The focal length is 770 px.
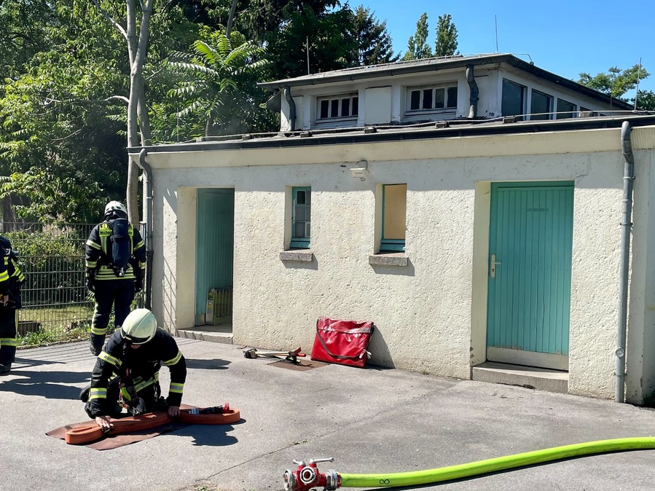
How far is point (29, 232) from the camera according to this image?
12.7m

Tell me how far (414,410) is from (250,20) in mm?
20280

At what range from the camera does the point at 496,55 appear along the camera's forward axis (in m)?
14.6

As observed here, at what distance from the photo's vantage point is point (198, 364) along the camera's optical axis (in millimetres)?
11223

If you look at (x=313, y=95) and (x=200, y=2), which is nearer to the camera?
(x=313, y=95)

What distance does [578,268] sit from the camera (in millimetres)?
9416

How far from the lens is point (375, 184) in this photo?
37.2 ft

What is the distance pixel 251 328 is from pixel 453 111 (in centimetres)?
626

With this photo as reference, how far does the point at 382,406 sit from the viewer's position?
29.1 feet

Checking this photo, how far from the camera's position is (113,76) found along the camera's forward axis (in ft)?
76.4

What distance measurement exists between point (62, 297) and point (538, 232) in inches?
304

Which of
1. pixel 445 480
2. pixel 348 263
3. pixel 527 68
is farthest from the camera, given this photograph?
pixel 527 68

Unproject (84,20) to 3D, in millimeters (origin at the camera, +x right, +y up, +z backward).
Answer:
(-7705, 7118, -24817)

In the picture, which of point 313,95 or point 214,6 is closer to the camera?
point 313,95

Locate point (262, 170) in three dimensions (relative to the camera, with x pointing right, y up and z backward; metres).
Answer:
(-1.05, 1.23, -12.63)

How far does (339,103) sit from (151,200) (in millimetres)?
5666

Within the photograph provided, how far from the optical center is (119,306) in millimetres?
10612

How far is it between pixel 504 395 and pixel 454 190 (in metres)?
2.86

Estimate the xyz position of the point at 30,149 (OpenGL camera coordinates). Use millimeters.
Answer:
(-9805, 3165, -25866)

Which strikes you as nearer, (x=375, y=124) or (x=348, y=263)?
(x=348, y=263)

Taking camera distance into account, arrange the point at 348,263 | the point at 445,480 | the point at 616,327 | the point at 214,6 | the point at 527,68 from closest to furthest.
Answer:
the point at 445,480, the point at 616,327, the point at 348,263, the point at 527,68, the point at 214,6

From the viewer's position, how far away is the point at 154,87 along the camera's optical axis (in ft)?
76.2

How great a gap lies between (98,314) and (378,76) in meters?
8.22
